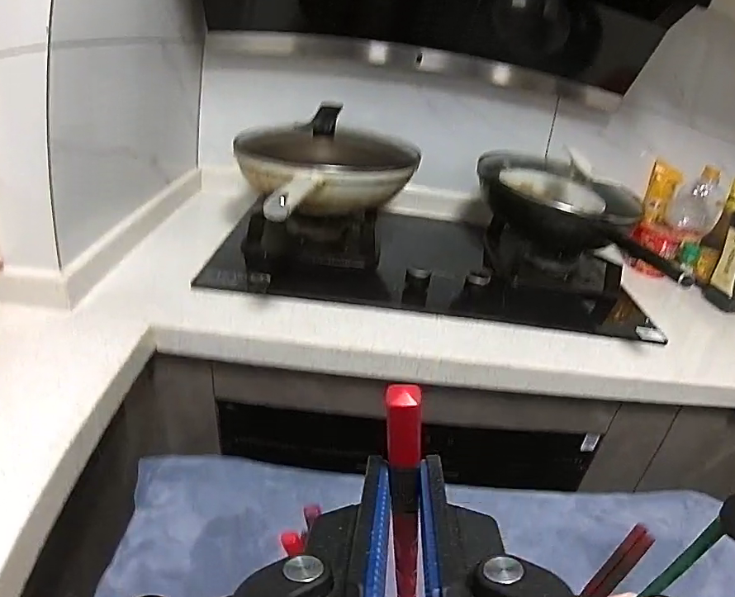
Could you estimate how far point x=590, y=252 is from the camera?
84.7 cm
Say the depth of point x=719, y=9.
83.2 cm
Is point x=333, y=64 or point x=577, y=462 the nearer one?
point x=577, y=462
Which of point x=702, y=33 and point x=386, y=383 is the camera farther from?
point x=702, y=33
